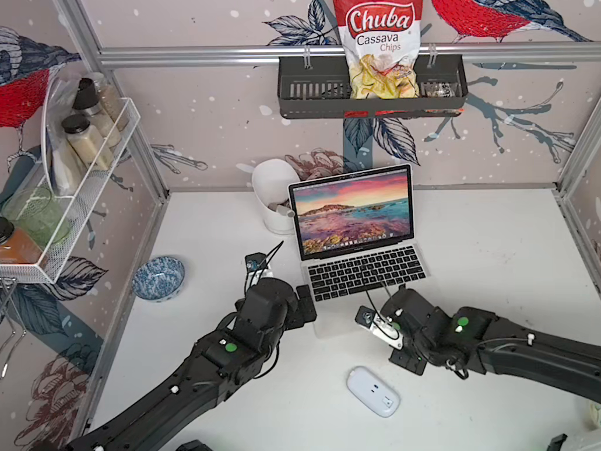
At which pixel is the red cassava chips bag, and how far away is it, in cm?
(382, 38), 84.1 cm
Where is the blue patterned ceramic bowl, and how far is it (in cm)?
(160, 278), 103.3 cm
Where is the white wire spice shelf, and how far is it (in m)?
(85, 125), 0.767 m
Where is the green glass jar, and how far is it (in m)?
(48, 221), 0.678 m
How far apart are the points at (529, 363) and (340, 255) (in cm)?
60.4
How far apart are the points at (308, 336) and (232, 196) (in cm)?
50.0
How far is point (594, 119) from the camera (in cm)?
109.4
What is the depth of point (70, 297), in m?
0.882
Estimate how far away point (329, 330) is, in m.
0.951
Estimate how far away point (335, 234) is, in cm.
106.0
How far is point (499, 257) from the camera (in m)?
1.087
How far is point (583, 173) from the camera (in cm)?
119.6
